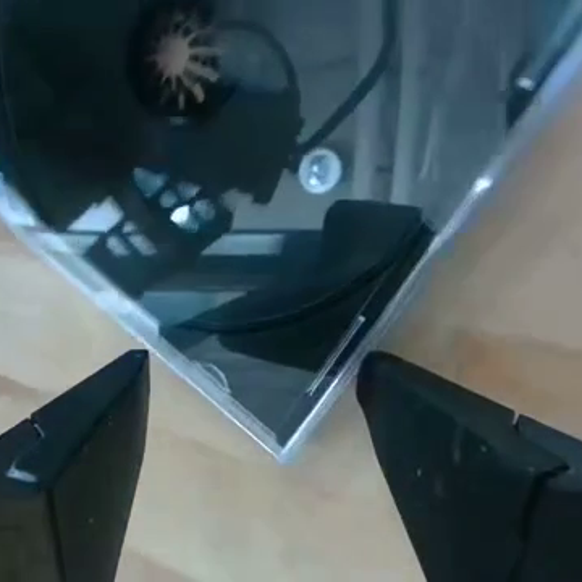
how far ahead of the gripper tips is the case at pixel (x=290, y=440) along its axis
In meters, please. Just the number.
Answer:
0.006
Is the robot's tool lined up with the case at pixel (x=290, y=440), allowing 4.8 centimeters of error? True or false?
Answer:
true
